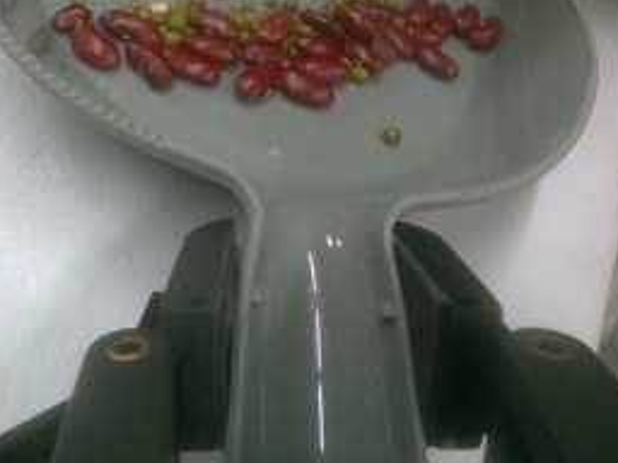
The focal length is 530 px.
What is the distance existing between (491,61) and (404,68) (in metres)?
0.034

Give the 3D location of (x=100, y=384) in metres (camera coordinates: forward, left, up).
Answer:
(0.060, 0.025, -0.018)

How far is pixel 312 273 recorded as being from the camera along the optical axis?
0.089 m

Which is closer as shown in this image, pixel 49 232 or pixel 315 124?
pixel 49 232

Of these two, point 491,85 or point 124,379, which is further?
point 491,85

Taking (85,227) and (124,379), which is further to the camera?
(85,227)

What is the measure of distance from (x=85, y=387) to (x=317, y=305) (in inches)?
1.52

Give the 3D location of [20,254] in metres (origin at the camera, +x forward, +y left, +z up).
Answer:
(0.110, 0.064, -0.005)

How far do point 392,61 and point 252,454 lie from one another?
0.439ft

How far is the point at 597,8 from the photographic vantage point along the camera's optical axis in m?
0.230

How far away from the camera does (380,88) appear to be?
0.165 metres

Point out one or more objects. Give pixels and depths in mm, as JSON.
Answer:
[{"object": "beans", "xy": [278, 44], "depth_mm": 157}]

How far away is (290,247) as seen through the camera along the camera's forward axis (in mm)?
93

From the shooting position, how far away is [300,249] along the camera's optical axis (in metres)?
0.093

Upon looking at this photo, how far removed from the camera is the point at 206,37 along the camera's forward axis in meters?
0.144

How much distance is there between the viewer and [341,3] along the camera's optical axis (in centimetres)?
17.0

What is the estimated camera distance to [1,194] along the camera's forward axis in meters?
0.115

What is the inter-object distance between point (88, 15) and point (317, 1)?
0.076 metres
